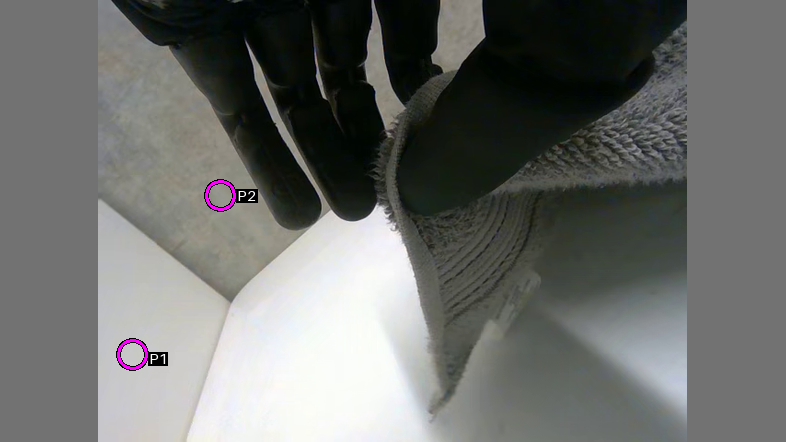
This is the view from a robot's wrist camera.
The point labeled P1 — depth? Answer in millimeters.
The camera sees the point labeled P1 at a depth of 433 millimeters.
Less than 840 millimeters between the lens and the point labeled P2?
Yes
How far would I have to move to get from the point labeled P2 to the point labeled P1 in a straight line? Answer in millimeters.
The actual distance between the point labeled P2 and the point labeled P1 is close to 304 millimeters.
